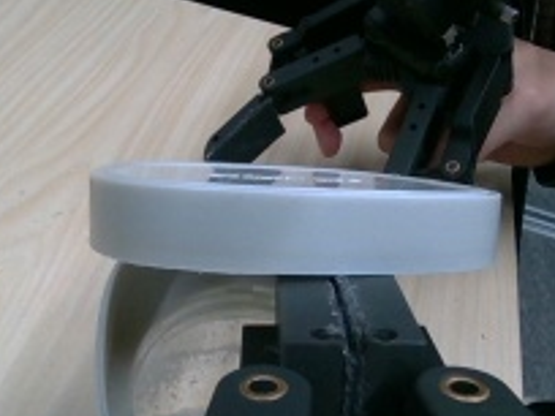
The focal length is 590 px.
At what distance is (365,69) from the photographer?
268mm

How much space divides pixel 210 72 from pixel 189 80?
0.018 m

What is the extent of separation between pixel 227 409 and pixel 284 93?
0.724ft

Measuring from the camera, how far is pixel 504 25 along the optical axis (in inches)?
9.07

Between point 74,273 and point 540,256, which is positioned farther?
point 540,256

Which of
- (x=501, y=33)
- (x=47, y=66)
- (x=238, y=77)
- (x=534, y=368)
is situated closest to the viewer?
(x=501, y=33)

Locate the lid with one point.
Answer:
(297,218)

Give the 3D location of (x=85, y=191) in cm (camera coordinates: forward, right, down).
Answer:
(30.7, -9.9, -0.8)

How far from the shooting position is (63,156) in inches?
12.74

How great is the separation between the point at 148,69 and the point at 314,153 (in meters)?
0.129

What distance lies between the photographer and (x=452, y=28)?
23.6 cm

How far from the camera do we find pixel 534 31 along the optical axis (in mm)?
288

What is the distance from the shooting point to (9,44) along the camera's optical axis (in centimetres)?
39.4

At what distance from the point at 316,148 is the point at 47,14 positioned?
22.2 cm

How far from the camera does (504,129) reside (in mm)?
268

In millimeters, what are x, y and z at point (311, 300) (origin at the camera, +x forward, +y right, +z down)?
(93, 5, 15)

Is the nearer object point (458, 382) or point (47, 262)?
point (458, 382)

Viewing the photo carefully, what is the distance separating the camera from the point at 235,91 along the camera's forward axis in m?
0.398
